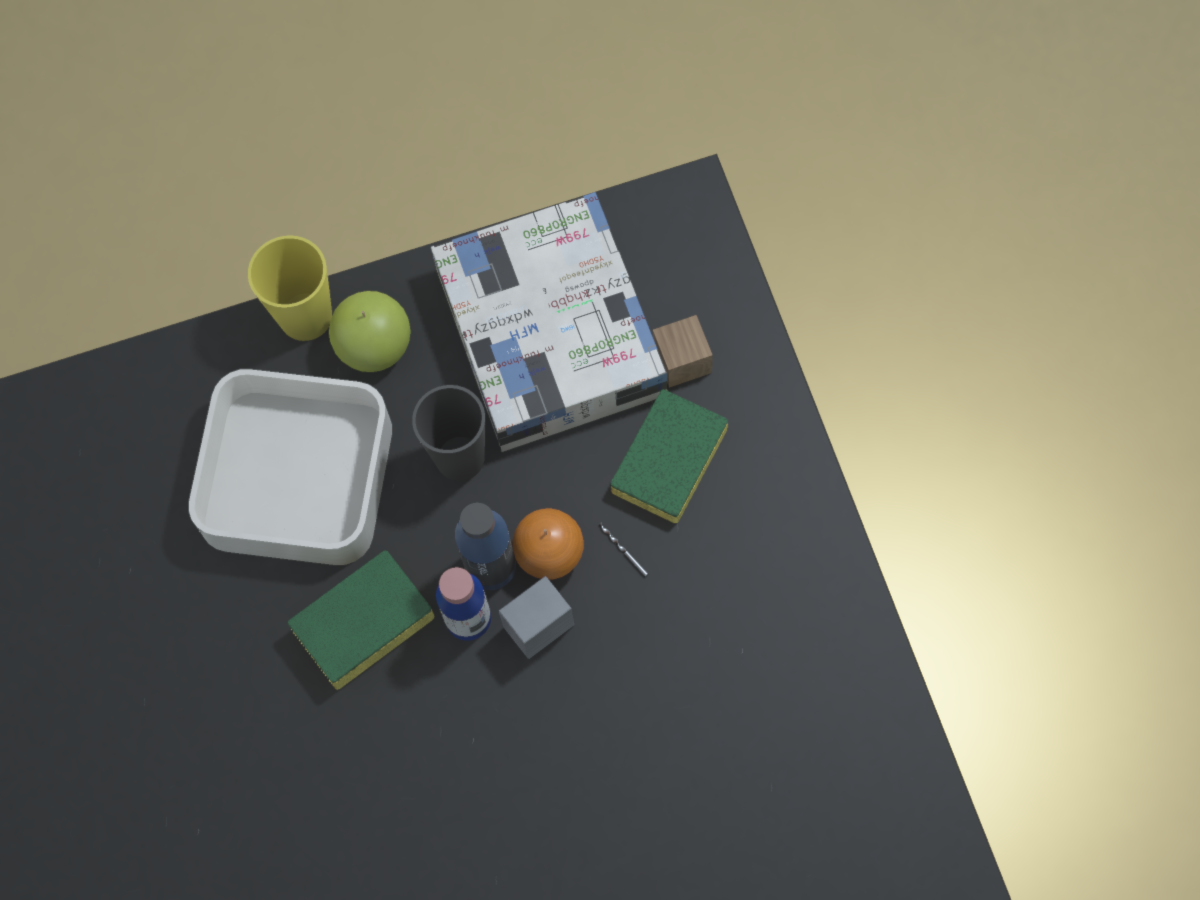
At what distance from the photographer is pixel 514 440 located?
6.772ft

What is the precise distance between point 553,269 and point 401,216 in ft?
2.87

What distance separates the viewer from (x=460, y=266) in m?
2.09

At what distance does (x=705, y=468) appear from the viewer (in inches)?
80.97

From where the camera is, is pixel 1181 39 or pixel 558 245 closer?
pixel 558 245

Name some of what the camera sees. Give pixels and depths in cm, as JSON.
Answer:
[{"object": "cube", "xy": [683, 350], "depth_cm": 206.2}, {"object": "sponge", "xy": [361, 619], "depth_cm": 199.5}]

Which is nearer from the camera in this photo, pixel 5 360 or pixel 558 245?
pixel 558 245

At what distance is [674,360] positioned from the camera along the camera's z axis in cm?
205.9

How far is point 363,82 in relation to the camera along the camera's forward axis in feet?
9.81

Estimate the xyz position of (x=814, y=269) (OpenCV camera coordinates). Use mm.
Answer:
(286, -240, 2862)

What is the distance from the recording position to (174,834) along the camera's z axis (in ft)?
6.44

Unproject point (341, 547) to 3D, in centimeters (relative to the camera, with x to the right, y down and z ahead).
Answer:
(-24.1, 9.1, 200.1)

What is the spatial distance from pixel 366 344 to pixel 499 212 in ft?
2.91

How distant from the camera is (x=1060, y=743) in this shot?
262.7 centimetres

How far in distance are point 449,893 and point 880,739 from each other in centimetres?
41.6

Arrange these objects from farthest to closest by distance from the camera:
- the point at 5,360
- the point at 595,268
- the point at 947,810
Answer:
1. the point at 5,360
2. the point at 595,268
3. the point at 947,810

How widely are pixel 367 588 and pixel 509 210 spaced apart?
1.02 meters

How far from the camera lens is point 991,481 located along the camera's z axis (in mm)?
2748
